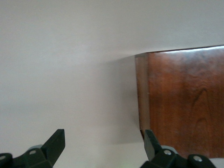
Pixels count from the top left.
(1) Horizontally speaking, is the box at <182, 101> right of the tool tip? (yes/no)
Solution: Yes
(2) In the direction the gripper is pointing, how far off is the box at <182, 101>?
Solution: 22.4 cm
